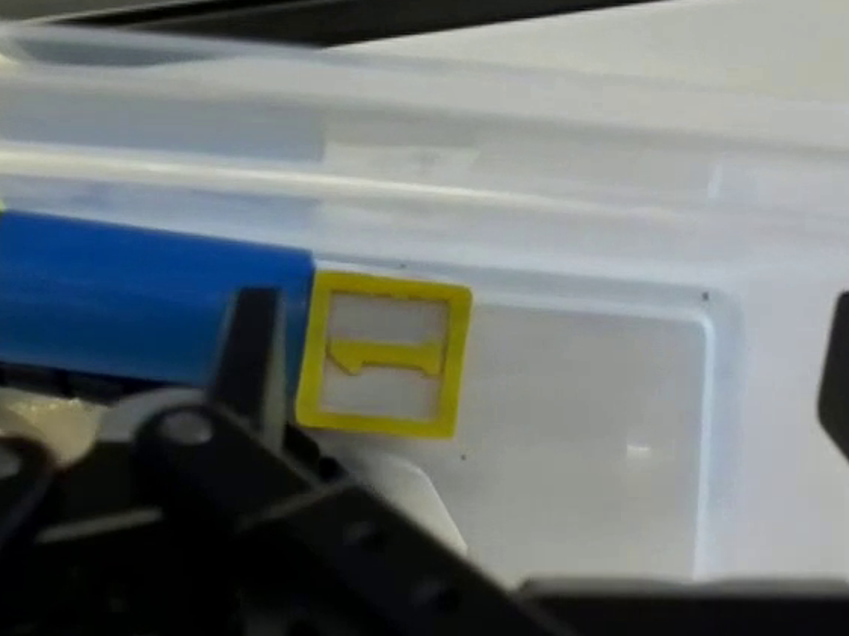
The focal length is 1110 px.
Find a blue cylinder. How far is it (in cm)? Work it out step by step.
Pixel: (104, 296)
Edge pixels: (133, 377), (152, 230)
Size in the image = √((152 − 133)² + (377 − 230)²) = 148 px
True size ≈ 2.8 cm
Depth = focal length × true size ÷ size in the image = 1110 × 2.8 ÷ 148 = 21.0 cm
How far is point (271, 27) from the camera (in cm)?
28.9
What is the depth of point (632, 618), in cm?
9.2
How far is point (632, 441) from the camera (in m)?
0.24
